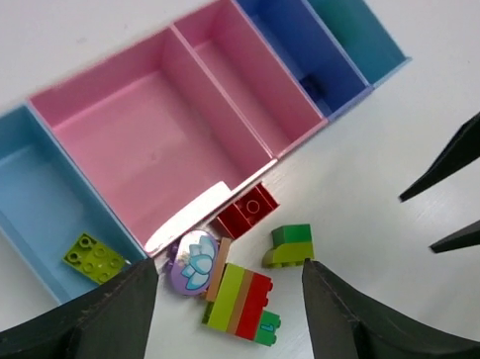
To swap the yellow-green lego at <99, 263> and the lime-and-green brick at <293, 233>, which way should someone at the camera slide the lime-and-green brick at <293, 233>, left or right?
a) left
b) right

a)

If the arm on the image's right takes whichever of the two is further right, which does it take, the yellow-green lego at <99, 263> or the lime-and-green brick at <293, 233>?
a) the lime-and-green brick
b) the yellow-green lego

a)

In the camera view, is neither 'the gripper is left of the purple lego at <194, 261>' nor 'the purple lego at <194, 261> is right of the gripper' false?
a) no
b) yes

a)

